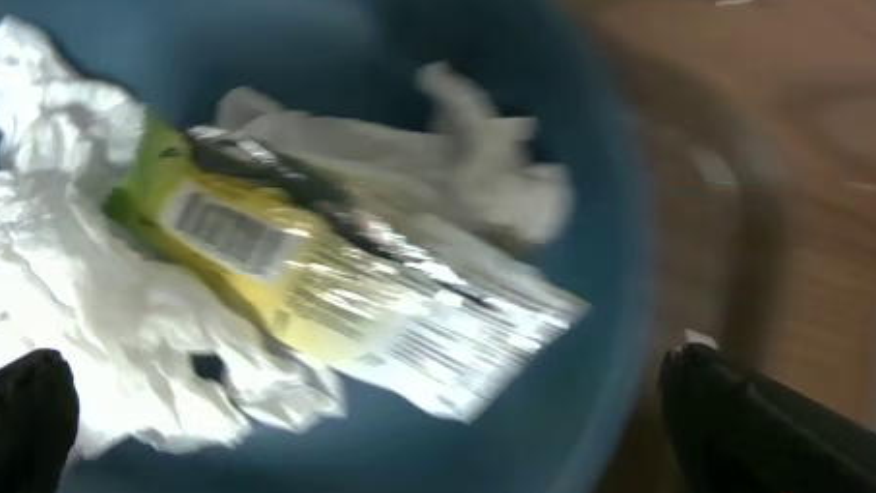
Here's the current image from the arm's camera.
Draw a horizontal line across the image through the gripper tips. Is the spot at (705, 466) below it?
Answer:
Yes.
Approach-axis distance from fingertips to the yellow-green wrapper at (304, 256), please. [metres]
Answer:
0.057 metres along the approach axis.
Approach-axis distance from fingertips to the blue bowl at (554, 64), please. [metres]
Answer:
0.099 metres along the approach axis.
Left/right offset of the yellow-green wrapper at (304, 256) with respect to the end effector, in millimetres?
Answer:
About 14 millimetres to the left, I think.
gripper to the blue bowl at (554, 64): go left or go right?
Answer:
Right!
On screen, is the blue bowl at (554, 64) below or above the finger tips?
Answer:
In the image, the blue bowl at (554, 64) is above the finger tips.
